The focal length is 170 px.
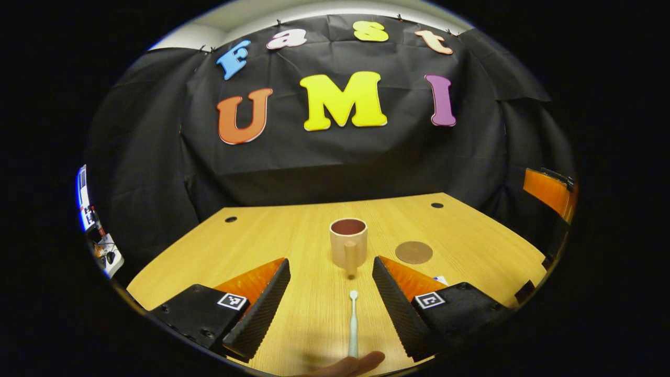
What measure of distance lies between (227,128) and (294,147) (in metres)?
0.354

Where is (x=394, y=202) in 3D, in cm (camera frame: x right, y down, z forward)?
(25.0, 4.7, 64.2)

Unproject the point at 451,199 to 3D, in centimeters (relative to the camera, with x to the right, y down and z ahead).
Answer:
(52.5, 3.8, 60.0)

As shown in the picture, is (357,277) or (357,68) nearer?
(357,277)

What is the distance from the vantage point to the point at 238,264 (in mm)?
315

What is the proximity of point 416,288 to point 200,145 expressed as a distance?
3.037 ft

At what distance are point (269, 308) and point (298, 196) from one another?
2.097 ft

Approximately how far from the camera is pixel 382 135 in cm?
61.7

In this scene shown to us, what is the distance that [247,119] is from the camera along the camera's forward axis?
0.600 meters

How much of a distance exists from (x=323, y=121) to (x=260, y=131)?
10.67 inches

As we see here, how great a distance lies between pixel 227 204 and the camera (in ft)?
2.382

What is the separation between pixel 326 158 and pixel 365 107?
290 mm

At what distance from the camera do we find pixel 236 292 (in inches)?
3.00

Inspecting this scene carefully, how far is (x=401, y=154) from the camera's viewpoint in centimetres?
63.8

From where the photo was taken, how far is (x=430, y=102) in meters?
0.550

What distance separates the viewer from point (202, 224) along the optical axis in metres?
0.521

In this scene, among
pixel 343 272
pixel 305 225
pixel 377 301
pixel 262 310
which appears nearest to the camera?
pixel 262 310

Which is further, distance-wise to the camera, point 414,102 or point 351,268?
point 414,102

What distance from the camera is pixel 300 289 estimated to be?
0.255m

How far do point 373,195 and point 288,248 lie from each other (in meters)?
0.449

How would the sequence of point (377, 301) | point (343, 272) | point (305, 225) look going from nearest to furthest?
point (377, 301) → point (343, 272) → point (305, 225)

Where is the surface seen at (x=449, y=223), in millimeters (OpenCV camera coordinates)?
(362, 111, 416)
